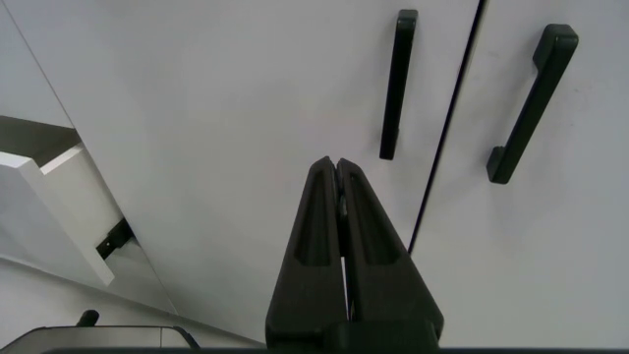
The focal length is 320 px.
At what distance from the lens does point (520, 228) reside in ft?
0.920

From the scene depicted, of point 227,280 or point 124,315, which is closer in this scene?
point 227,280

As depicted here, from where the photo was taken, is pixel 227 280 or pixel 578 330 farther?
pixel 227 280

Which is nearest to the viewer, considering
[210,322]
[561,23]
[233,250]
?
[561,23]

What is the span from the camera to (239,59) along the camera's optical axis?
25.0 cm

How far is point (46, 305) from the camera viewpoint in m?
0.767

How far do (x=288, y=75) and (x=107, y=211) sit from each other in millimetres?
358

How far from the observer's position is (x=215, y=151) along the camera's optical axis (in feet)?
1.063

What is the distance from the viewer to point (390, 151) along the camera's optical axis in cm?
23.4

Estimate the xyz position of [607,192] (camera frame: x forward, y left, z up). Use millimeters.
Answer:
(236, -222, -10)

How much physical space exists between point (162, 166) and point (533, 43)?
0.353 meters

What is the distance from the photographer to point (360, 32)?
0.705 feet

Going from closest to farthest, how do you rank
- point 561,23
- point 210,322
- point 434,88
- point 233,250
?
point 561,23, point 434,88, point 233,250, point 210,322

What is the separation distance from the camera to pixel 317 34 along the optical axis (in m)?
0.223

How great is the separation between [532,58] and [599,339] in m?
0.347

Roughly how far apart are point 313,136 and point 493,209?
0.169m

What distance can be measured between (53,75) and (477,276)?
0.479 m

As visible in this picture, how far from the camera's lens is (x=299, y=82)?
25.1 cm

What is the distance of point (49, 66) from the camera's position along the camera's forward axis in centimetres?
30.5

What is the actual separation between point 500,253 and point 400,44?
234 mm

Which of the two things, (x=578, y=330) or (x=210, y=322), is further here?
(x=210, y=322)

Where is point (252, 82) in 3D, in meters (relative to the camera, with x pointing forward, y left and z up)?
(0.261, 0.049, 0.079)

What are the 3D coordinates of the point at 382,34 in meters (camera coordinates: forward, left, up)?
(0.212, -0.048, 0.096)
